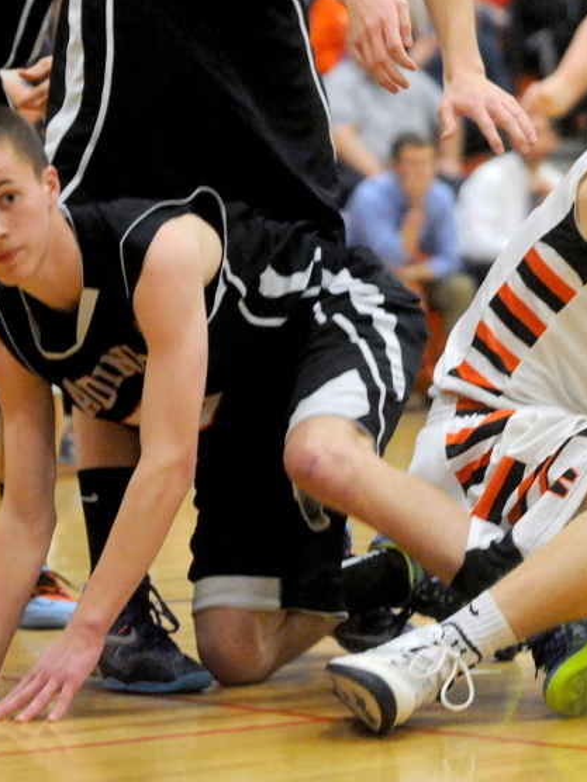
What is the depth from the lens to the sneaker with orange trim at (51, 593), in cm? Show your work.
Opposite edges: (47, 566), (20, 627)
Real span across the view ≈ 17.4 cm
Apparent span = √((47 - 20)² + (627 - 566)²) = 67 px
Focal length ≈ 1730 px
Depth = focal length × real span / apparent span = 1730 × 17.4 / 67 = 449.3 cm
